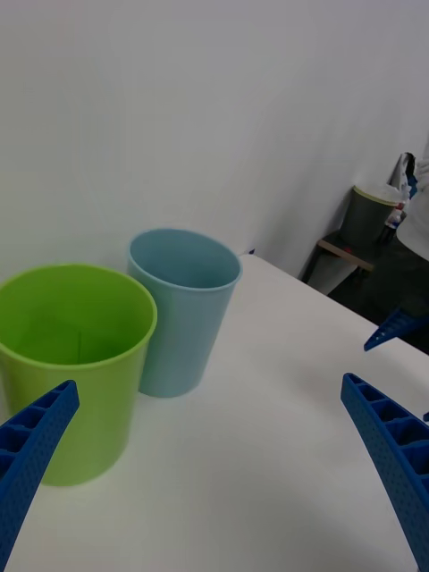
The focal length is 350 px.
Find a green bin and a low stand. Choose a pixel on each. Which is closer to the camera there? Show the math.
Green bin: at (71, 357), depth ≈ 48.8 cm
Low stand: at (349, 253), depth ≈ 153.8 cm
Compare the depths: 48.8 < 153.8
Answer: green bin
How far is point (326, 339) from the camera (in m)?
0.790
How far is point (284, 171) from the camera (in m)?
0.958
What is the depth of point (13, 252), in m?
0.470
